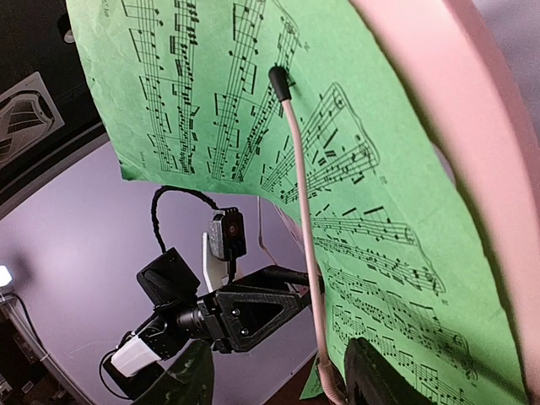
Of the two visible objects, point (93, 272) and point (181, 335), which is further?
point (93, 272)

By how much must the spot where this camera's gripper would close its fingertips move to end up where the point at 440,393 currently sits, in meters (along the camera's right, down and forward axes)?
(0.072, 0.031, 0.000)

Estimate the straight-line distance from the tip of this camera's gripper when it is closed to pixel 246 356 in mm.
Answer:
866

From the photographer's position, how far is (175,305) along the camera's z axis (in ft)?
1.049

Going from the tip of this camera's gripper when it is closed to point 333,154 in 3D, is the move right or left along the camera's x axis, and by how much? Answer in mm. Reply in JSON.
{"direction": "right", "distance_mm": 19}

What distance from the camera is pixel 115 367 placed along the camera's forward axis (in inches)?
16.63

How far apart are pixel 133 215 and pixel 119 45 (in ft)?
2.434

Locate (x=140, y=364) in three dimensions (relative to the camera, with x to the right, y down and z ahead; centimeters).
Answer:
(-23.0, 28.3, 40.2)

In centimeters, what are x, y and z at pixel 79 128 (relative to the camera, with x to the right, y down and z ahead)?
(-195.5, -72.0, 237.2)

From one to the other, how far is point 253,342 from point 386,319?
0.515 ft

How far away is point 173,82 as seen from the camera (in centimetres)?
12.3

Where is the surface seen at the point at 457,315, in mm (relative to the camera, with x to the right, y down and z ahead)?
(51, 32, 64)

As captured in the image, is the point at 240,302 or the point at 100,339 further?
the point at 100,339

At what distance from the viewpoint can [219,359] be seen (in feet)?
2.592

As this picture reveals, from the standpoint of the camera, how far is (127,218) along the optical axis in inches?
29.30

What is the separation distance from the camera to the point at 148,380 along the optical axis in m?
0.469

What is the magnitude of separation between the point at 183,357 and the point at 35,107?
2488 mm

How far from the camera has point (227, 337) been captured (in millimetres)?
256

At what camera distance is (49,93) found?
166.1 centimetres

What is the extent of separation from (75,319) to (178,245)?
0.390 metres

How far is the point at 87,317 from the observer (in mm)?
646

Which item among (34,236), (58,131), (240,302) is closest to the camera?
(240,302)

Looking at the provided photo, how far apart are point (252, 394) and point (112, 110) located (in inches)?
38.04

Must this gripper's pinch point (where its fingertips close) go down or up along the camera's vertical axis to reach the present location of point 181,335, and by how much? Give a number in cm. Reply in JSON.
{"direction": "down", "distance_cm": 12.4}

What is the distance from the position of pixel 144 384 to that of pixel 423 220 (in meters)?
0.613

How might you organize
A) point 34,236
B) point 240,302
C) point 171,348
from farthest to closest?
1. point 34,236
2. point 171,348
3. point 240,302

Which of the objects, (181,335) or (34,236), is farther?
(34,236)
